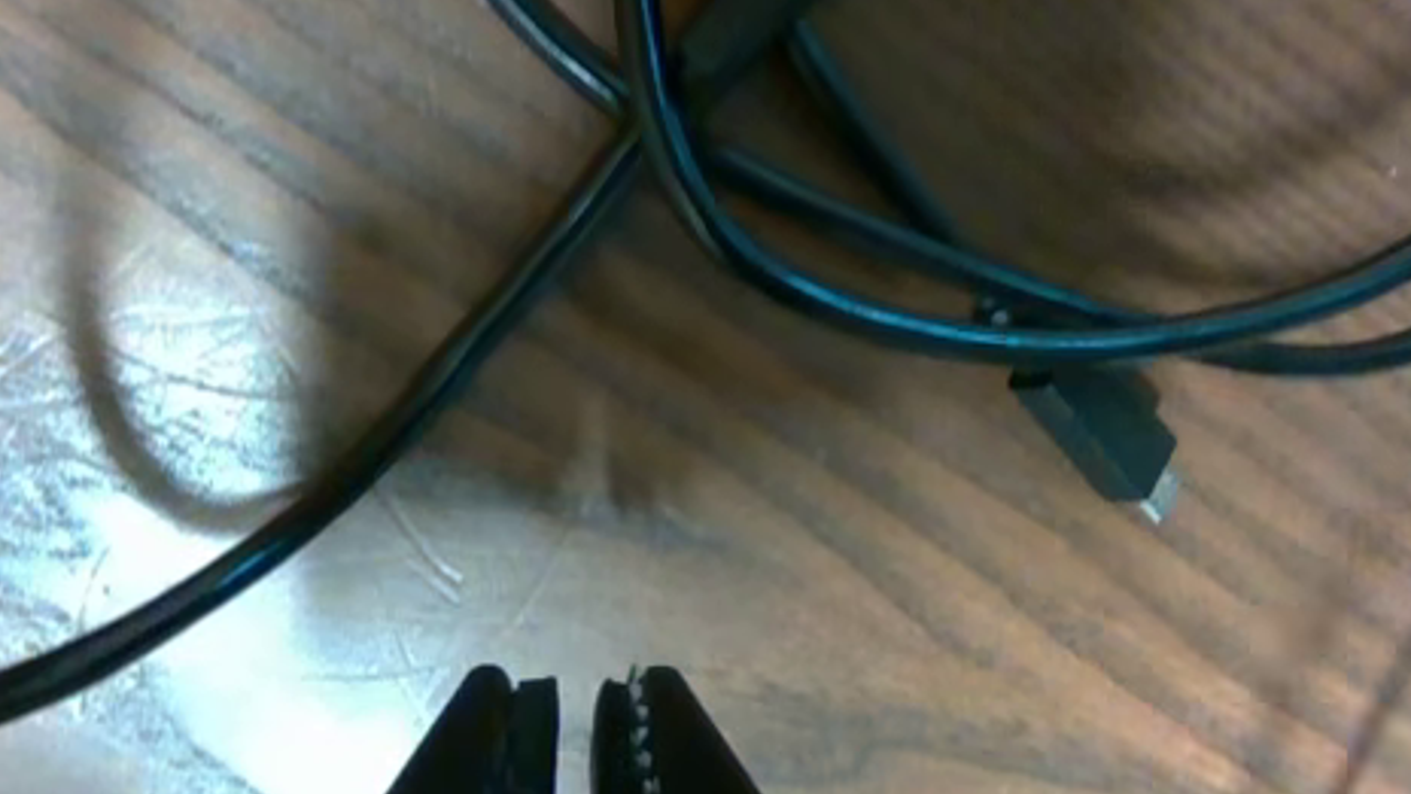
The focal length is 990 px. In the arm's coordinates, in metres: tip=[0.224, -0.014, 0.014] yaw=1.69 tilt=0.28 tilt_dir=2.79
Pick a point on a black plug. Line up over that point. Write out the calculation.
Black plug: at (1093, 403)
Where the gripper would land: (538, 601)
Gap right in the picture ≈ 0.066 m
Gap up in the picture ≈ 0.025 m
Picture right, in the arm's axes = (cos(yaw), sin(yaw)) = (cos(1.69), sin(1.69)) = (-0.119, 0.993)
Picture up, in the arm's axes = (-sin(yaw), cos(yaw)) = (-0.993, -0.119)
Move = gap right · picture right + gap up · picture up = 0.066 · (-0.119, 0.993) + 0.025 · (-0.993, -0.119) = (-0.033, 0.063) m
Target = tip + move = (0.224, -0.014) + (-0.033, 0.063) = (0.191, 0.049) m
Length of the move = √((-0.033)² + 0.063²) = 0.071 m
Lined up to begin with (within 0.02 m)? 0.071 ≥ 0.02, so no
